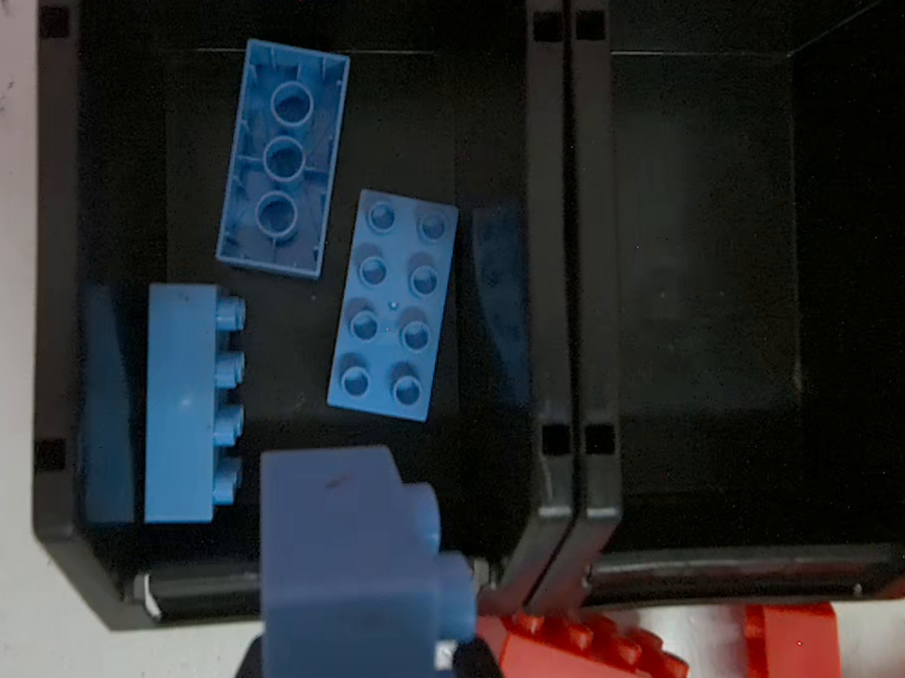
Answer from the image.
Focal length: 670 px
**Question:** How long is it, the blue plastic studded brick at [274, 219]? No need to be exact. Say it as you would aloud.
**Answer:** seven centimetres

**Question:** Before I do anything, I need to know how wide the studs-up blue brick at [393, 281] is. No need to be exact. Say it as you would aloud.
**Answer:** three centimetres

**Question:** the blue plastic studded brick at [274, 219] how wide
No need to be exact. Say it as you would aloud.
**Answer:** three centimetres

